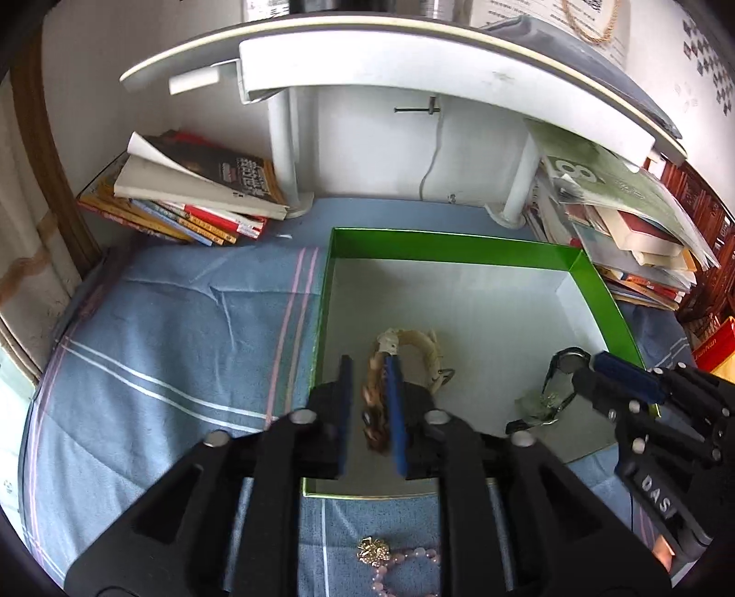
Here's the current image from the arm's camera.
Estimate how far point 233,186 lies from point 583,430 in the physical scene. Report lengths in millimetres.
Roughly 459mm in a straight line.

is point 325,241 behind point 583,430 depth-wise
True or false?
true

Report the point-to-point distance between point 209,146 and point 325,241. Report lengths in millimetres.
My estimate is 243mm.

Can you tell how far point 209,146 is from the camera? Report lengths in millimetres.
336mm or so.

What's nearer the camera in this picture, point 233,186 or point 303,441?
Point 303,441 is the nearer one.

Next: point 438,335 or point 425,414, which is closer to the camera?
Pretty sure it's point 425,414.

